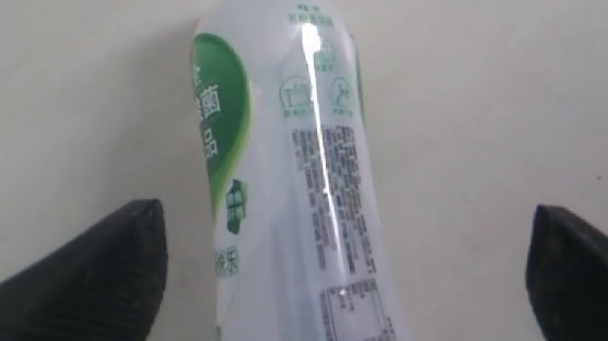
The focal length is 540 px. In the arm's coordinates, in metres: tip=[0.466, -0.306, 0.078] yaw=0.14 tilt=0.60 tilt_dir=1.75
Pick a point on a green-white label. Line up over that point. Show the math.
Green-white label: pixel (296, 168)
Where the gripper would land: (357, 240)
Offset right in the image: about -0.018 m
Offset up in the image: about 0.022 m
Image right, in the arm's axes = (cos(yaw), sin(yaw)) = (cos(0.14), sin(0.14)) = (0.990, 0.140)
Image up, in the arm's axes = (-sin(yaw), cos(yaw)) = (-0.140, 0.990)
Move = offset right * image right + offset up * image up = -0.018 * (0.990, 0.140) + 0.022 * (-0.140, 0.990) = (-0.021, 0.019) m
New position = tip + move = (0.466, -0.306) + (-0.021, 0.019) = (0.445, -0.287) m
Distance to move = sqrt((-0.021)^2 + 0.019^2) = 0.028 m
Lined up before moving (within 0.02 m)? 0.028 >= 0.02, so no
